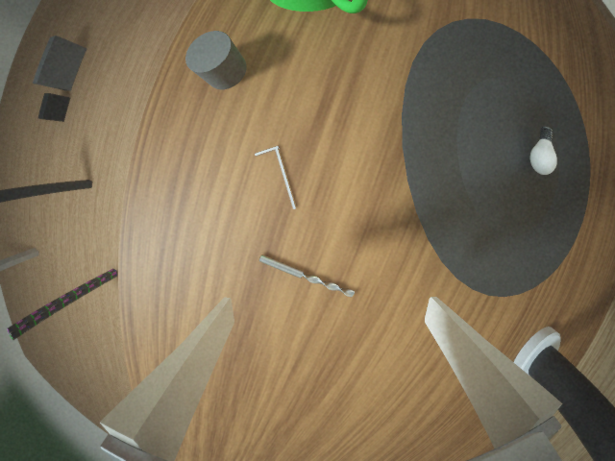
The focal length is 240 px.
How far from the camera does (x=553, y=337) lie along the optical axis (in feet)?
0.59

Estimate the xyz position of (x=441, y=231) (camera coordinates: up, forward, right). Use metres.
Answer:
(-0.001, 0.163, 0.100)

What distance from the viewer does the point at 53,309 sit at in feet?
2.21

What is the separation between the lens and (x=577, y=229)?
150 millimetres

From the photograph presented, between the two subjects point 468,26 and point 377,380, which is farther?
point 377,380

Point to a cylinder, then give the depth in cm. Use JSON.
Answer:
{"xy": [216, 60], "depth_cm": 12.5}

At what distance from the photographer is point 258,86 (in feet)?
0.54

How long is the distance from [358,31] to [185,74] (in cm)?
15.0

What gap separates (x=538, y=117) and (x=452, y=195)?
0.490ft

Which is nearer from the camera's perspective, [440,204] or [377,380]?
[440,204]

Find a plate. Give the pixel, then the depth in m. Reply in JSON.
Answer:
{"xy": [487, 156], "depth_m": 0.160}

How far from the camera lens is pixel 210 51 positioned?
12.3 cm

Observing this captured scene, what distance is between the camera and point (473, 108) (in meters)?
0.15

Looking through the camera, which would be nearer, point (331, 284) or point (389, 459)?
point (331, 284)

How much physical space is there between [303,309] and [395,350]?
102 mm

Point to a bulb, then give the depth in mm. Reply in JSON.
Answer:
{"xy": [544, 153], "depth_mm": 132}

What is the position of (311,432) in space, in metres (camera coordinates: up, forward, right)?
(-0.265, 0.242, 0.006)

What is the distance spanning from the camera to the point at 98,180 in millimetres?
1095

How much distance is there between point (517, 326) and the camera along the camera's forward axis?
0.20 meters

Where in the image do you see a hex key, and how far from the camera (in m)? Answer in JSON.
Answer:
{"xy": [282, 171], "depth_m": 0.174}

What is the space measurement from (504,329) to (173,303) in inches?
14.28
